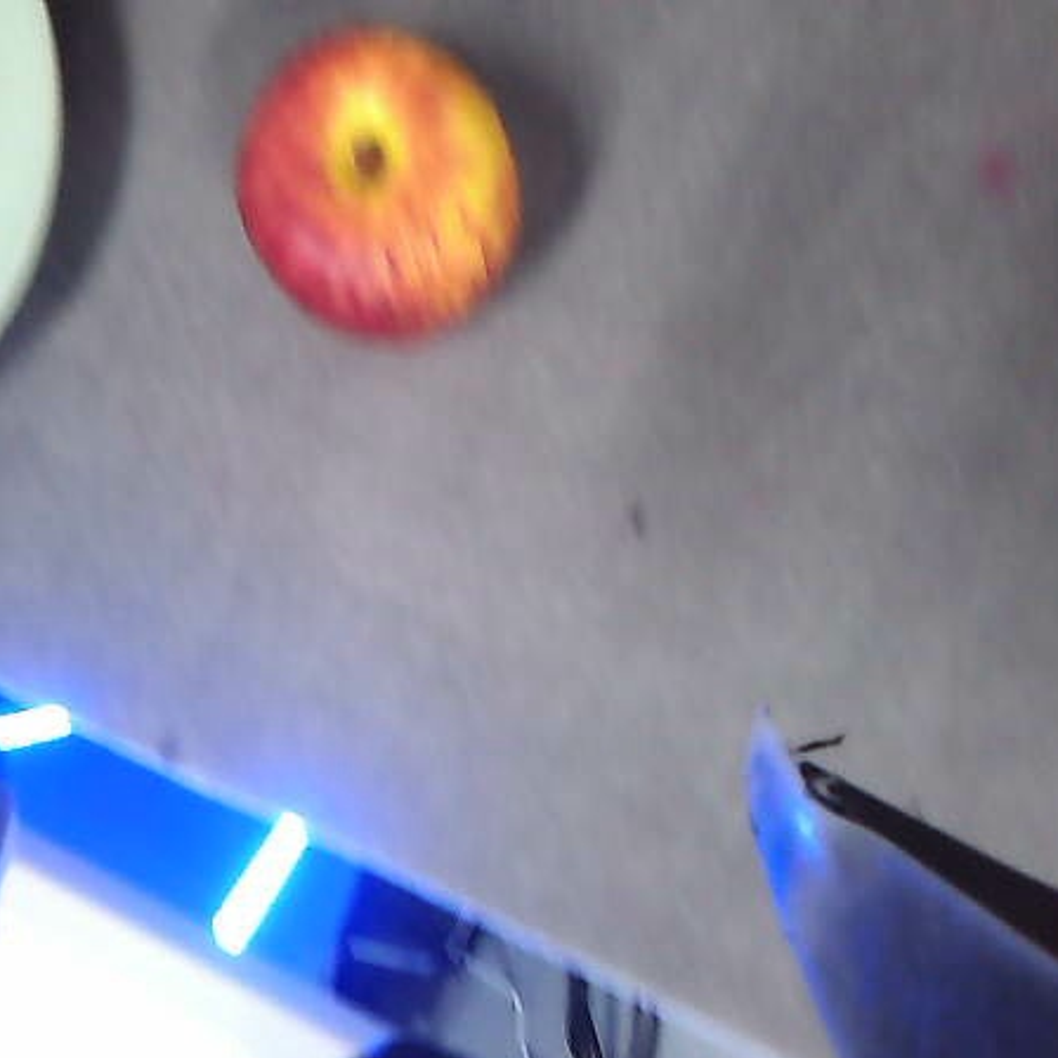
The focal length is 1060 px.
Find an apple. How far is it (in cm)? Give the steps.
Location: (376, 164)
Edges: (273, 77), (488, 292)
Span in pixels = √((488 - 273)² + (292 - 77)²) = 304 px
Real span ≈ 7.5 cm
Distance = focal length · real span / span in pixels = 1060 · 7.5 / 304 = 26.2 cm
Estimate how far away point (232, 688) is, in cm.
33.9
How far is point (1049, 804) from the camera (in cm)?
30.5
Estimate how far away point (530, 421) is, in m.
0.319
